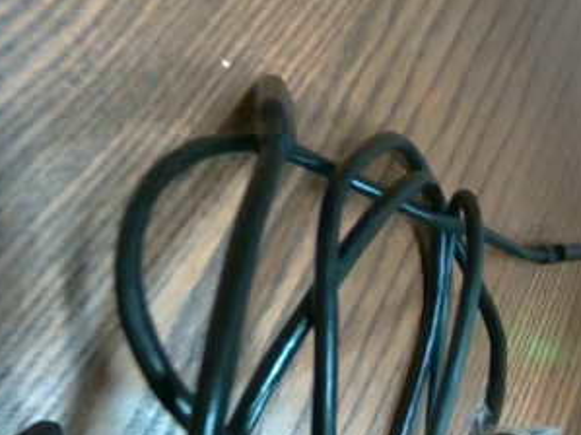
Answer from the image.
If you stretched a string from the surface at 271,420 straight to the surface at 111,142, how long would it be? 7.8 cm.
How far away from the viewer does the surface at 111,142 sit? 13.1 cm.
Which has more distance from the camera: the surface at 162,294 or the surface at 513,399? The surface at 513,399.
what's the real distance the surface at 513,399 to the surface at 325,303 12.7 cm.
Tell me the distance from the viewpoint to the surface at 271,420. 15.7 cm.
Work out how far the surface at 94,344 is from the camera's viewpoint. 12.8 cm.
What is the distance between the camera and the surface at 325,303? 13.6 cm.
